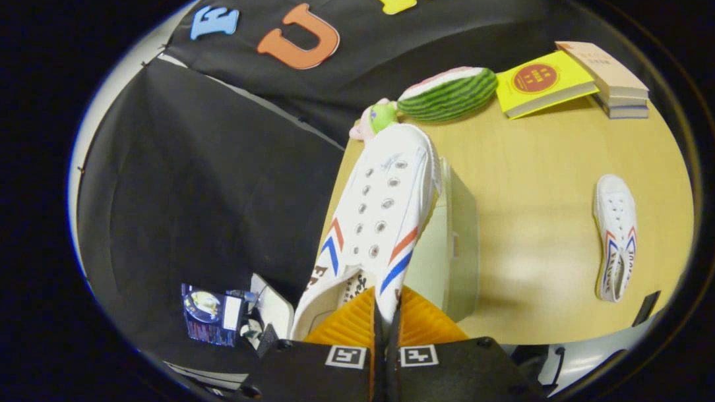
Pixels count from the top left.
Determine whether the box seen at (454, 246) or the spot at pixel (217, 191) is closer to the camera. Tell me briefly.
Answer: Should be the box seen at (454, 246).
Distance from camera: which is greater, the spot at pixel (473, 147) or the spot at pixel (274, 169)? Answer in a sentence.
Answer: I'd go with the spot at pixel (274, 169).
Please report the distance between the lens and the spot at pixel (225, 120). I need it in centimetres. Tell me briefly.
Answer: Somewhere near 85.8 cm.
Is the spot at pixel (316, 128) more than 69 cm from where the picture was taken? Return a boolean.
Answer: True
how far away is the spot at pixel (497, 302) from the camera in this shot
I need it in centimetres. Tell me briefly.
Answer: Depth: 29.0 cm.
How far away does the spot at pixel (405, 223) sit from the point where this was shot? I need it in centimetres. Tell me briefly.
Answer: About 12.7 cm from the camera.
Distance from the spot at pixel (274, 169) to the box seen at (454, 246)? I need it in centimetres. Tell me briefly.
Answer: Looks like 100.8 cm.
